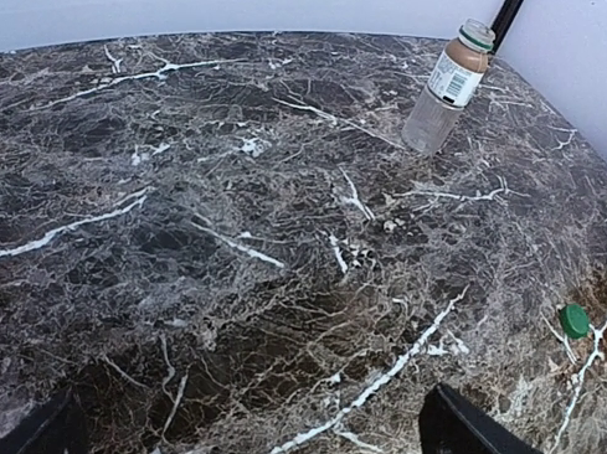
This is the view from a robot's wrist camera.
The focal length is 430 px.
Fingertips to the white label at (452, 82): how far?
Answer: roughly 42.2 cm
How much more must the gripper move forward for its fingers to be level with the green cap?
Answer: roughly 19.5 cm
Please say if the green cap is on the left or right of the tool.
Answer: right
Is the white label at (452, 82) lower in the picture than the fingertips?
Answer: no
